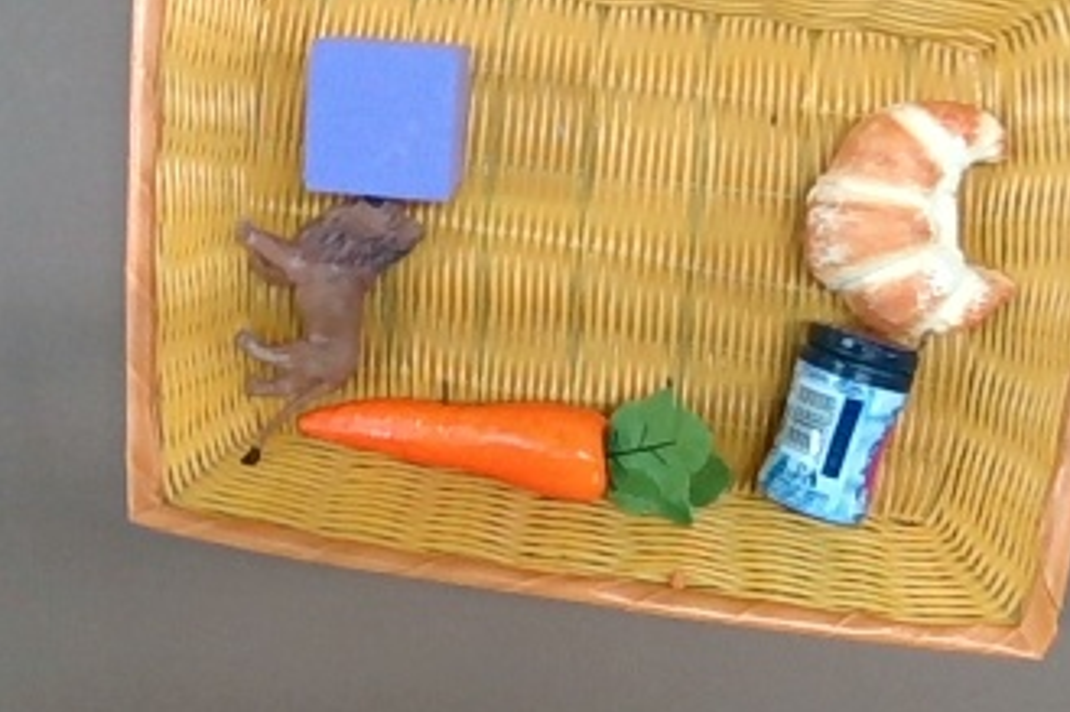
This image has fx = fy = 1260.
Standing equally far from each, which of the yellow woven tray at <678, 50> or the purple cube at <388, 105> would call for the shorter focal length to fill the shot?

The yellow woven tray

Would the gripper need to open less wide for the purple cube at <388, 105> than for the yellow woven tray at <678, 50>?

Yes

